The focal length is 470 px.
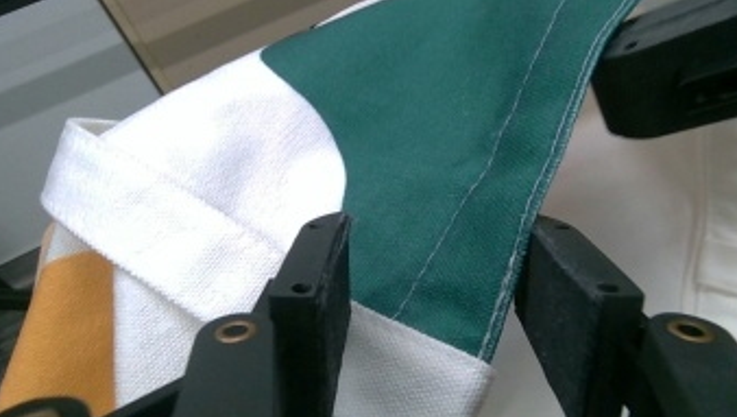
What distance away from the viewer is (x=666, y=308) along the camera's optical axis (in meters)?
0.225

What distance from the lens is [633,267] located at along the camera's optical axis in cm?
23.3

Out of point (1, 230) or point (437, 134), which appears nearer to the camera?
point (437, 134)

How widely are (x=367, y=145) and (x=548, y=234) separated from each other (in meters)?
0.062

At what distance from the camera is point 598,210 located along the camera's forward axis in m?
0.248

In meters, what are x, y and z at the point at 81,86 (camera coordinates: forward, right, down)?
(1.262, -0.744, -0.316)

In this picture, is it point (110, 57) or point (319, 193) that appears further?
point (110, 57)

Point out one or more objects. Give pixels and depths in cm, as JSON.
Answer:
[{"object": "white strap", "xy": [173, 225], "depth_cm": 10.8}]

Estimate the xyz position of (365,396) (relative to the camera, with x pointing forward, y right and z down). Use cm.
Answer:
(8.5, -0.1, 3.4)

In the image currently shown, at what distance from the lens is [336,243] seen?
8.7 centimetres

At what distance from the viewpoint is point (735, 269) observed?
219mm

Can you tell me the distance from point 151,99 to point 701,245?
1395 mm

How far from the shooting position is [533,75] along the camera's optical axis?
0.404 feet

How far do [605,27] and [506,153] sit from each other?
0.122ft

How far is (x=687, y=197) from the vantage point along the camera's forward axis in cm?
23.6

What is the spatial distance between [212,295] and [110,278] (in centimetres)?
5.5

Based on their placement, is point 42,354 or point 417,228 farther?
point 42,354

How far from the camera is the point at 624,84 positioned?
0.339 ft
